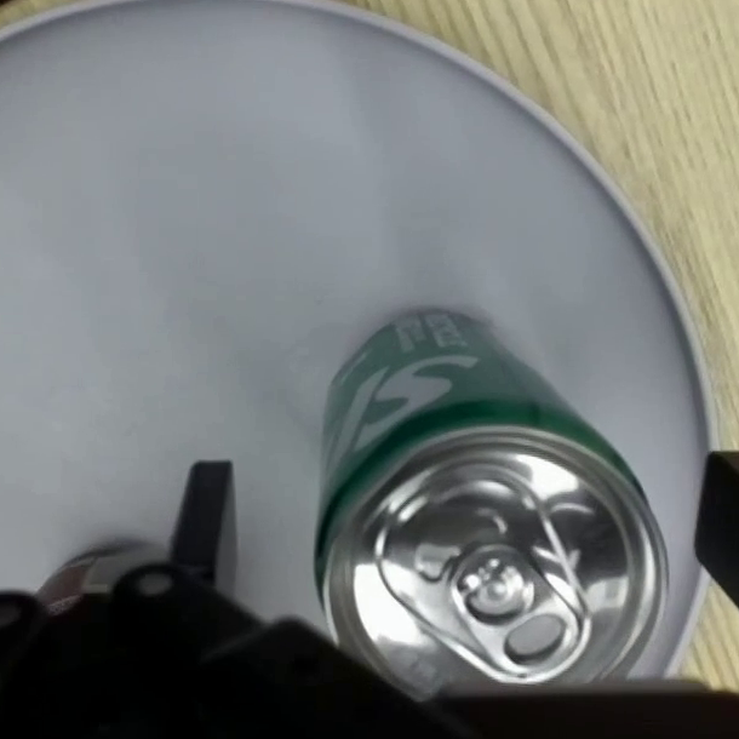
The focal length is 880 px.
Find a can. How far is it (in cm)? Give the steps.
Pixel: (491, 551)
Edge pixels: (321, 513), (636, 482)
Apparent span = √((636 - 321)² + (513 - 482)²) = 317 px
Real span ≈ 4.9 cm
Distance = focal length · real span / apparent span = 880 · 4.9 / 317 = 13.6 cm
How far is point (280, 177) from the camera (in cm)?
22.9
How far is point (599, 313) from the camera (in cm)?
22.6
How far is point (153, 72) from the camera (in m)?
0.22
